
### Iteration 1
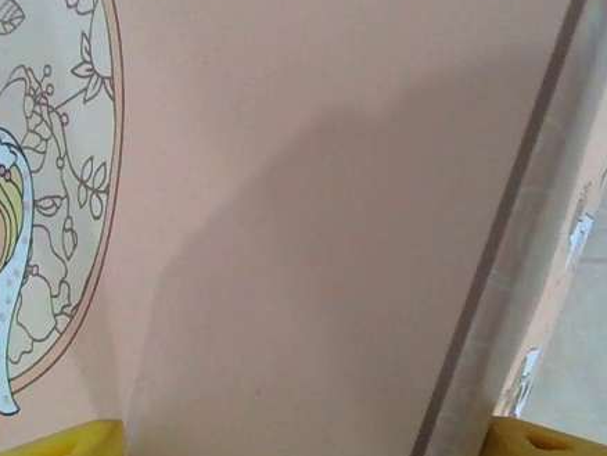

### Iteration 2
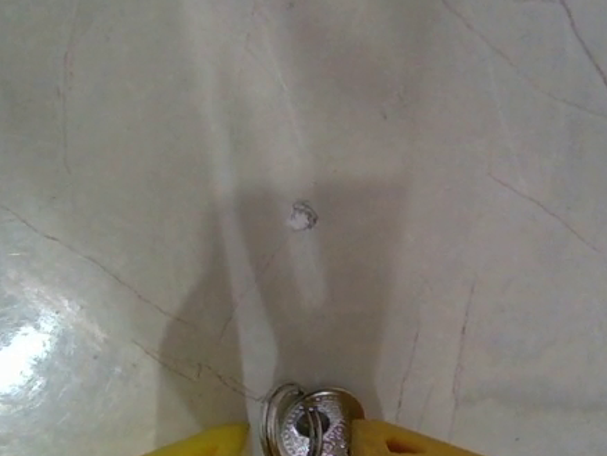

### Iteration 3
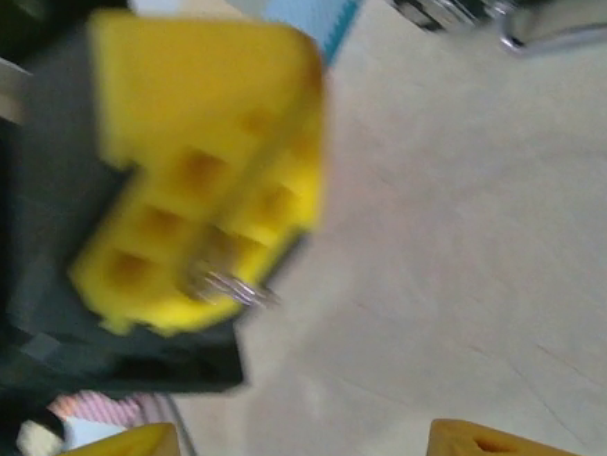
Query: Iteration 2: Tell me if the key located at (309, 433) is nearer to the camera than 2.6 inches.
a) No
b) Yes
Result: a
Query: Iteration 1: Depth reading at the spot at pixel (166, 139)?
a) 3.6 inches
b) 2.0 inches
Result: a
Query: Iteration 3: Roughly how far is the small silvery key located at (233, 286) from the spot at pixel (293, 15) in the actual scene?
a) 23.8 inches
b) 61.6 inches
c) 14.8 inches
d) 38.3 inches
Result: a
